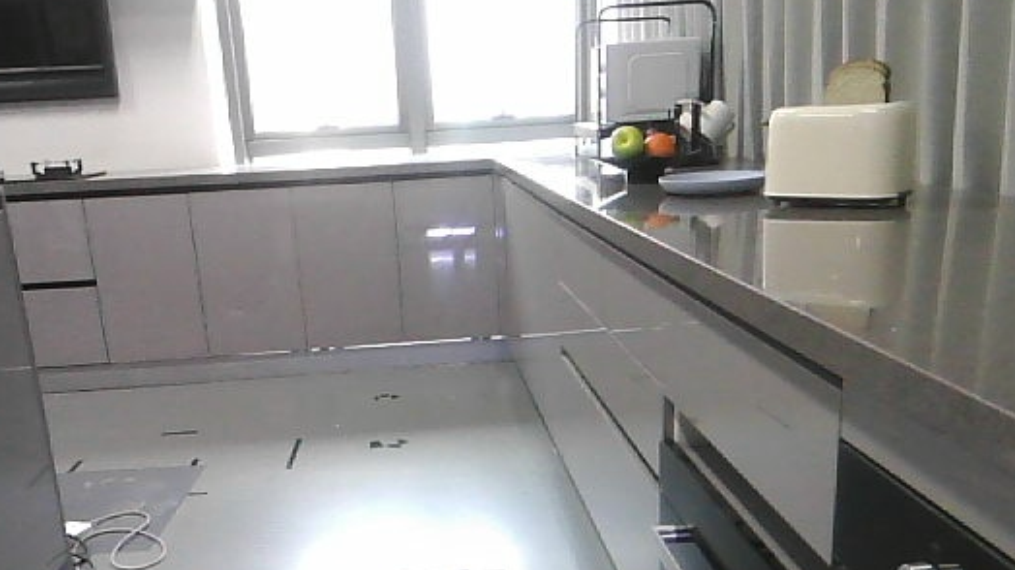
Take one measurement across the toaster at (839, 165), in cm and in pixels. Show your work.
True span ~ 15.0 cm
Opposite edges: (839, 105), (839, 202)
Apparent span = 202 - 105 = 97 px
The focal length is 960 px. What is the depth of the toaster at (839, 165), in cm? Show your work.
Distance = focal length * true span / apparent span = 960 * 15.0 / 97 = 148.5 cm
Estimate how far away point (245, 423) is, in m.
3.378
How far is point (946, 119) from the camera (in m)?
1.710
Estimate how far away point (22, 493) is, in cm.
193.9
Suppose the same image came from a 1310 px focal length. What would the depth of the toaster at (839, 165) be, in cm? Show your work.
Distance = focal length * true span / apparent span = 1310 * 15.0 / 97 = 202.6 cm
